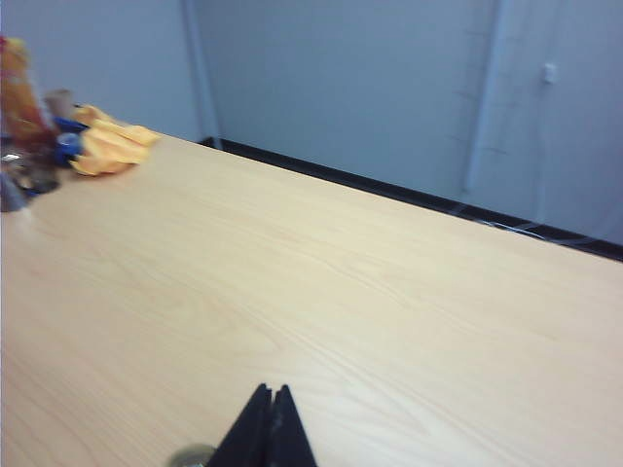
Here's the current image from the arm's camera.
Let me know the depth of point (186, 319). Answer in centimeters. 56.4 centimeters
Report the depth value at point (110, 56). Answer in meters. 2.092 meters
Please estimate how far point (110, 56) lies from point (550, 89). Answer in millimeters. 1920 millimeters
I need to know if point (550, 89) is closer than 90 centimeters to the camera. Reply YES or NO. NO
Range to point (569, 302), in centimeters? 56.6 centimeters
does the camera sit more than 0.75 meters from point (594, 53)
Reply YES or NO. YES
